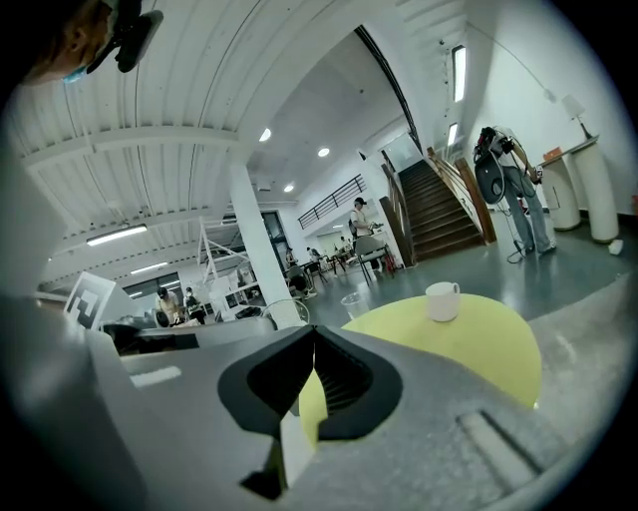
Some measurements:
In terms of depth, which comes first from the camera: the spot at pixel (183, 217) or the white mug?
white mug
Is it the case that the spot at pixel (310, 191) is closer to the camera than the spot at pixel (264, 166)?
No.
Tell me the distance from the viewpoint to the spot at pixel (213, 153). Answer in meters. Roughly is fine. Digits only.
1.6
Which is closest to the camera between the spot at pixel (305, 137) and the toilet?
No toilet in this image.
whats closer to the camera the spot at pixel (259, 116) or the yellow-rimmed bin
Not visible.
